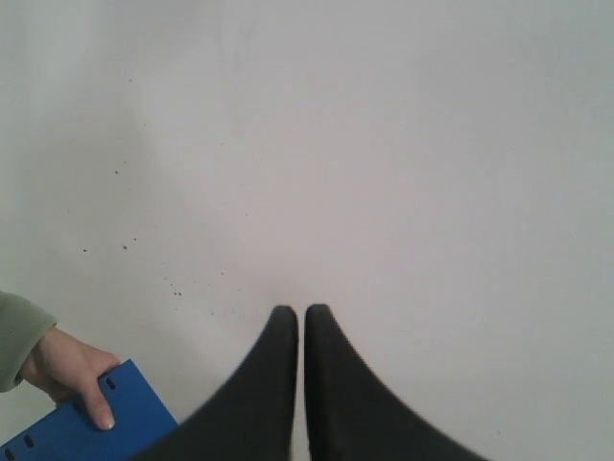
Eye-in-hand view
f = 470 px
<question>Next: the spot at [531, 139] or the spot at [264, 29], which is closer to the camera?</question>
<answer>The spot at [531, 139]</answer>
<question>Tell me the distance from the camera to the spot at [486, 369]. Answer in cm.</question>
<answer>67.0cm</answer>
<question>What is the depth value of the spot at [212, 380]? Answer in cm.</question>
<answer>79.0cm</answer>
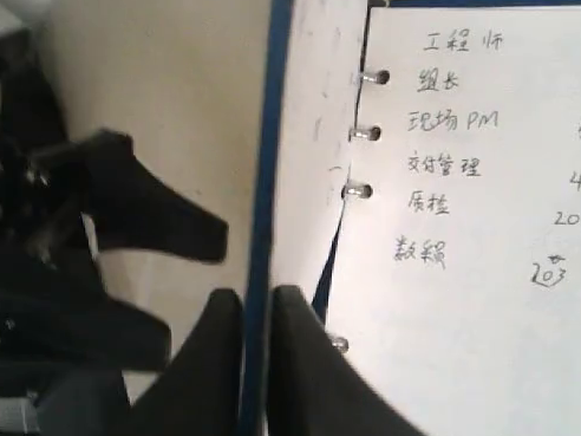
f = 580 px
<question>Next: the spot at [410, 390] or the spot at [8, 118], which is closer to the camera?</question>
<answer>The spot at [410, 390]</answer>
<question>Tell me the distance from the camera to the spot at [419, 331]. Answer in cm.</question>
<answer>23.2cm</answer>
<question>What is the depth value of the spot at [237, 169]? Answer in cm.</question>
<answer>37.8cm</answer>
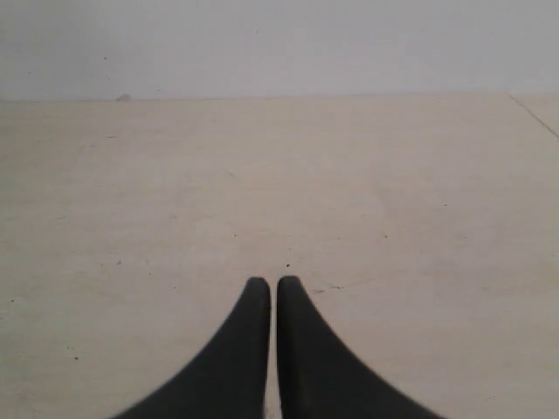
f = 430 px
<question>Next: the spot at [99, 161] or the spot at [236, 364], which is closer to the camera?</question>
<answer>The spot at [236, 364]</answer>
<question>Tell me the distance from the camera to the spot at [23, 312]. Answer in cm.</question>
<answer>33.7cm</answer>
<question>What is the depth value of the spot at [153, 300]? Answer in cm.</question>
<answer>34.4cm</answer>
